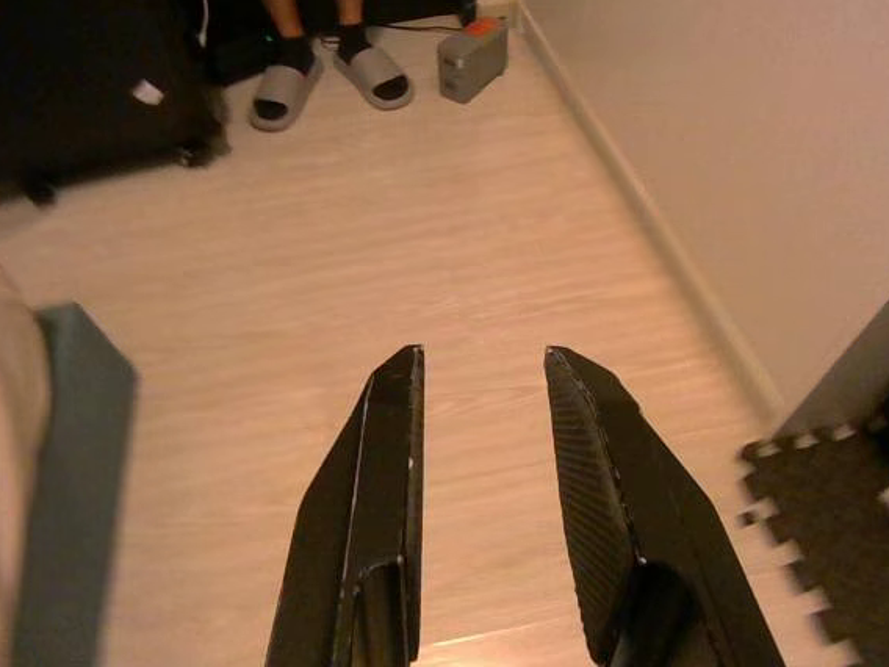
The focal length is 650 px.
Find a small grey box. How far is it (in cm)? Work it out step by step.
Position in the image: (473, 55)
Opposite edges: (472, 24), (472, 97)
Size in the image = 97 − 24 = 73 px
Real size ≈ 15.0 cm
Distance from the camera = focal length × real size / size in the image = 650 × 15.0 / 73 = 133.6 cm
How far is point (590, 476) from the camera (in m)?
0.083
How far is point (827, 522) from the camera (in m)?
0.784
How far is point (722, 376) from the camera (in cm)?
93.9
